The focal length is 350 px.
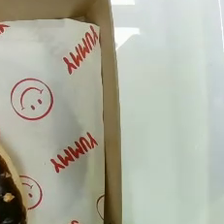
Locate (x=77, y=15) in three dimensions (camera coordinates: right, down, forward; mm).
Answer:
(-13, -39, 139)

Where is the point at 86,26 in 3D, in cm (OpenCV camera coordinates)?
(-1.0, -3.4, 13.8)

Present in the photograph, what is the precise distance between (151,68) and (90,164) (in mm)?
50

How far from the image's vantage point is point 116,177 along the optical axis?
13.2cm

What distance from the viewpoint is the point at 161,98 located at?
0.502ft

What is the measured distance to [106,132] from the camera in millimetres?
145

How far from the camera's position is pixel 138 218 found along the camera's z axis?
0.169 meters

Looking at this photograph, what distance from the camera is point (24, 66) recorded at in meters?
0.142

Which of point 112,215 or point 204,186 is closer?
point 112,215

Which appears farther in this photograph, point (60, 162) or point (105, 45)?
point (60, 162)

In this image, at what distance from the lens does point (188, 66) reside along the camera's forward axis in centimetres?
15.0

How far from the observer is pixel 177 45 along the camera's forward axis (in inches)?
5.79

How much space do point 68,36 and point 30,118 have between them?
0.039 metres

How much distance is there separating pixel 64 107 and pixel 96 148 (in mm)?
23

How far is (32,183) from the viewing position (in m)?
0.156

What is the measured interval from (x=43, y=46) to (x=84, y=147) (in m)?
0.048

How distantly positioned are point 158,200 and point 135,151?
29 millimetres

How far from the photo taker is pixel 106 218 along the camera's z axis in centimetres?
15.8

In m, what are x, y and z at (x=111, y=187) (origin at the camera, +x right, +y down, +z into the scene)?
(0.000, 0.031, 0.144)

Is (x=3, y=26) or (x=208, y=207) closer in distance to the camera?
(x=3, y=26)

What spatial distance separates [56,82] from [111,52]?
0.031m
